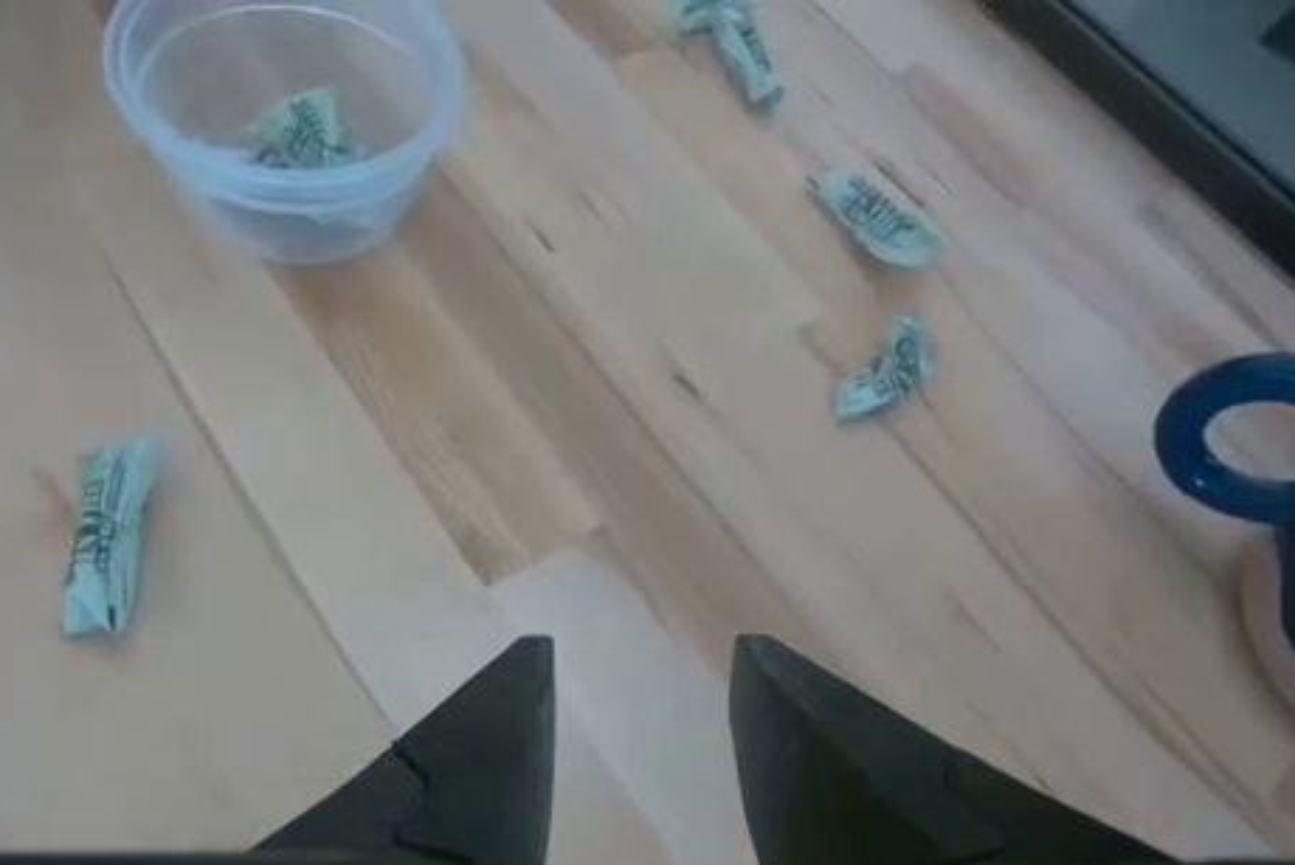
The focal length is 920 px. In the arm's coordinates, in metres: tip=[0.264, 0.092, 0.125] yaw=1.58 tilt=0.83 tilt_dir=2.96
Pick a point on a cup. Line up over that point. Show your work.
Cup: pixel (280, 114)
Spot straight below the gripper: (489, 825)
Gap right in the picture ≈ -0.080 m
Gap up in the picture ≈ 0.221 m
Picture right, in the arm's axes = (cos(yaw), sin(yaw)) = (cos(1.58), sin(1.58)) = (-0.009, 1.000)
Picture up, in the arm's axes = (-sin(yaw), cos(yaw)) = (-1.000, -0.009)
Move = gap right * picture right + gap up * picture up = -0.080 * (-0.009, 1.000) + 0.221 * (-1.000, -0.009) = (-0.220, -0.082) m
New position = tip + move = (0.264, 0.092) + (-0.220, -0.082) = (0.044, 0.010) m
Distance to move = sqrt((-0.220)^2 + (-0.082)^2) = 0.235 m
Lined up before the move (within 0.02 m)? 0.235 >= 0.02, so no
